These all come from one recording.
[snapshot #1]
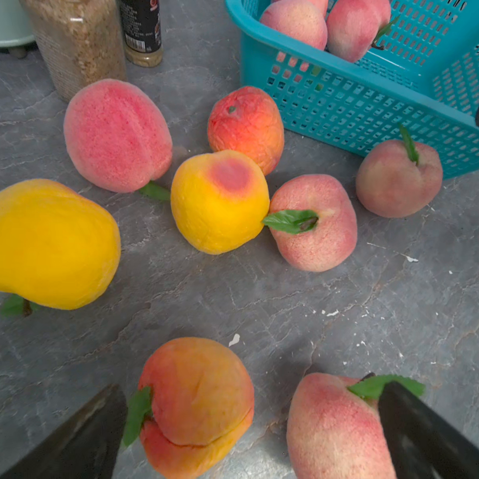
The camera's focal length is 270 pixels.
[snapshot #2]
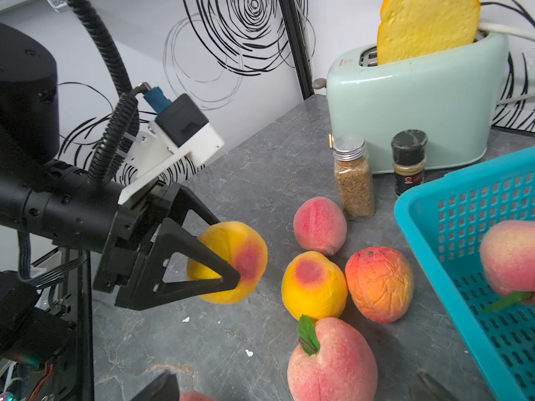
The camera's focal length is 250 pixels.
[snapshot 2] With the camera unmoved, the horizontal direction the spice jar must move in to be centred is left.
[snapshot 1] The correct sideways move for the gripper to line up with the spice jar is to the left.
